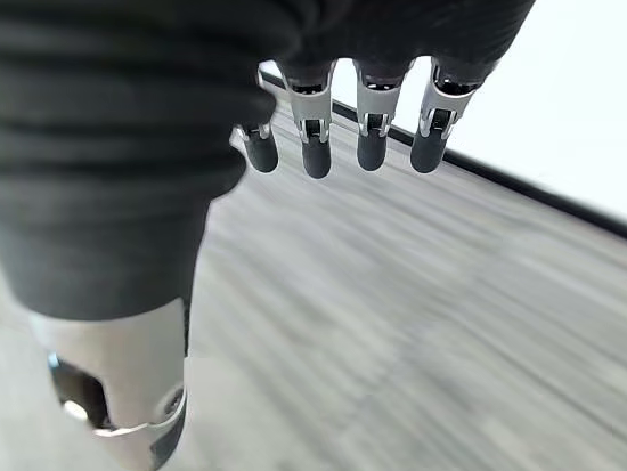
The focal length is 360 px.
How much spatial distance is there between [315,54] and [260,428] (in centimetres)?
47.3

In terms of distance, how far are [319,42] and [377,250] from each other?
22.01 inches

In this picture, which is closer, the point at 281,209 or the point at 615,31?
the point at 615,31

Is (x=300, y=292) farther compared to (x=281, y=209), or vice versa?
(x=281, y=209)

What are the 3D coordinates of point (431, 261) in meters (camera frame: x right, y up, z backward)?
(0.198, -0.044, -0.610)

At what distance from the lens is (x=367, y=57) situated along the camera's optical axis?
0.103 metres

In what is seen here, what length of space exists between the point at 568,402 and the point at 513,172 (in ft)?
1.351

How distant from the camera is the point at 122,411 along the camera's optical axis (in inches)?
2.56

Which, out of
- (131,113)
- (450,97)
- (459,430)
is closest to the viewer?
(131,113)

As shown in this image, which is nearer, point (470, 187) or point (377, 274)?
point (377, 274)

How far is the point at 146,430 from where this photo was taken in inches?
2.77

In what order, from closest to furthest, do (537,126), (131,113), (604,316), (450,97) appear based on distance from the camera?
(131,113) < (450,97) < (604,316) < (537,126)

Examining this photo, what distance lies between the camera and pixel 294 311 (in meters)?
0.572

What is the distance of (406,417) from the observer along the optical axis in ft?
1.499

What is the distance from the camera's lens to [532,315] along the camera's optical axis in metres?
0.534

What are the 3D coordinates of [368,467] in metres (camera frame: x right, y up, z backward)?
(0.065, -0.276, -0.421)

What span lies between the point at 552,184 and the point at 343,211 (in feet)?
1.225

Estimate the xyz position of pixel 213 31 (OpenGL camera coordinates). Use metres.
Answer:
(-0.014, 0.028, -0.050)

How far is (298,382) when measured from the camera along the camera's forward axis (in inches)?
19.51

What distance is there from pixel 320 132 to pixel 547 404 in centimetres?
47.9

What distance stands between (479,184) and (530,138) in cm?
12.2

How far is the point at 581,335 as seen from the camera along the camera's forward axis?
0.510m

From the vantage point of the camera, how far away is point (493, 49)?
106 mm
